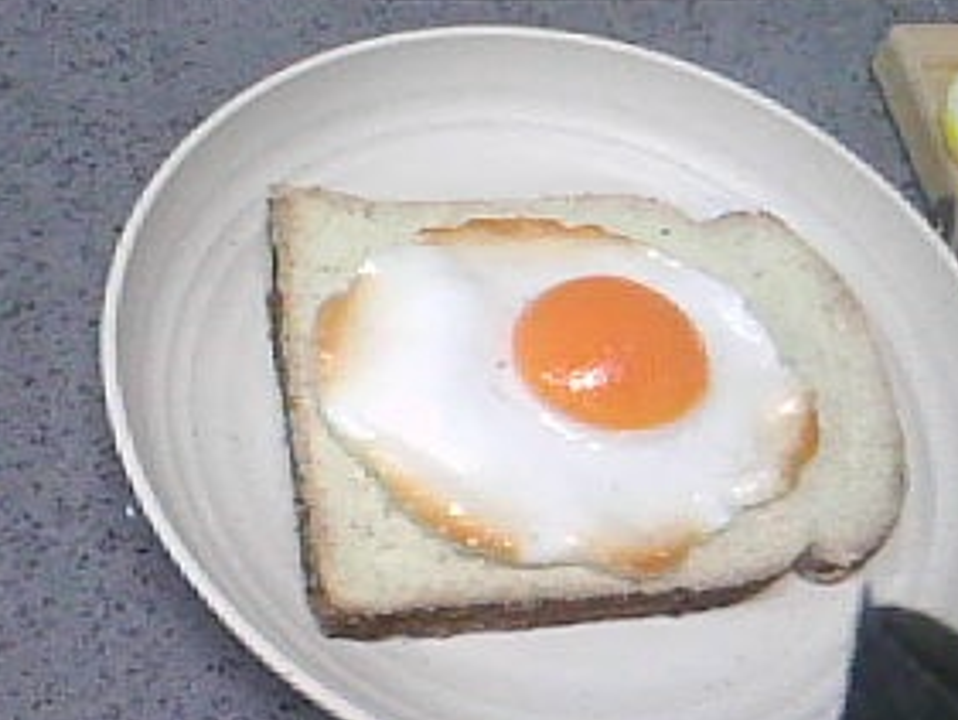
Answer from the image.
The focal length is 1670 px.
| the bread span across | 13.4 centimeters |
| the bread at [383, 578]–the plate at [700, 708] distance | 6.9 centimeters |
